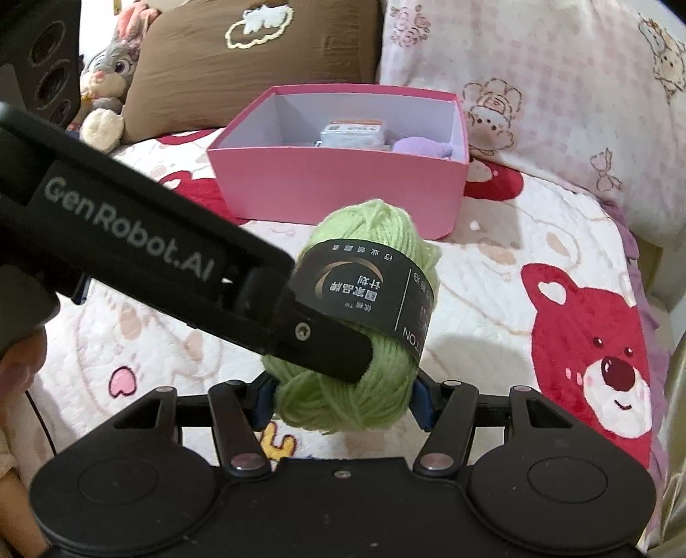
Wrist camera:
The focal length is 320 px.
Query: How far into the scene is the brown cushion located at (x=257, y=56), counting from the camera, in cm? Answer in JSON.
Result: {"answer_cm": 42.6}
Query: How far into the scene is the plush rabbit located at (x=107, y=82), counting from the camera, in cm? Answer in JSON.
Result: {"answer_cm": 50.4}
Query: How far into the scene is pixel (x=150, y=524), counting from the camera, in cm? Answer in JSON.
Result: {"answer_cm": 3.5}
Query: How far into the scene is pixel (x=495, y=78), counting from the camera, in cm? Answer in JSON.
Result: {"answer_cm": 35.0}
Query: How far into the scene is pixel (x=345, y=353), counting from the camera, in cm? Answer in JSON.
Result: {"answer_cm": 9.6}
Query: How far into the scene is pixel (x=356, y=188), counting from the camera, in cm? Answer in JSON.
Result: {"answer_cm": 31.3}
